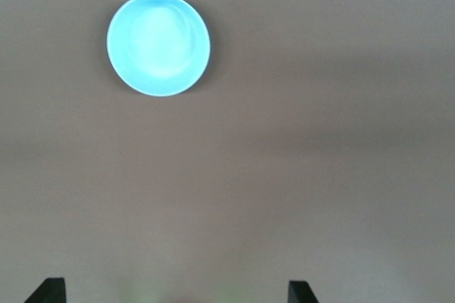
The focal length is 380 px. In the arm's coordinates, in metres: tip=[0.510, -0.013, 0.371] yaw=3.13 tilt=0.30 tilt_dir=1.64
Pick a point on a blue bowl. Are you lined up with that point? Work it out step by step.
Blue bowl: pixel (157, 37)
Spot straight below the gripper: (187, 89)
Error right in the image ≈ -0.037 m
Error up in the image ≈ 0.059 m
Image right, in the arm's axes = (cos(yaw), sin(yaw)) = (cos(3.13), sin(3.13)) = (-1.000, 0.012)
Image up, in the arm's axes = (-sin(yaw), cos(yaw)) = (-0.012, -1.000)
Move = error right × image right + error up × image up = -0.037 × (-1.000, 0.012) + 0.059 × (-0.012, -1.000) = (0.036, -0.059) m
New position = tip + move = (0.510, -0.013) + (0.036, -0.059) = (0.546, -0.072) m
Distance to move = √(0.036² + (-0.059)²) = 0.069 m
Lined up (within 0.02 m)? 0.069 ≥ 0.02, so no
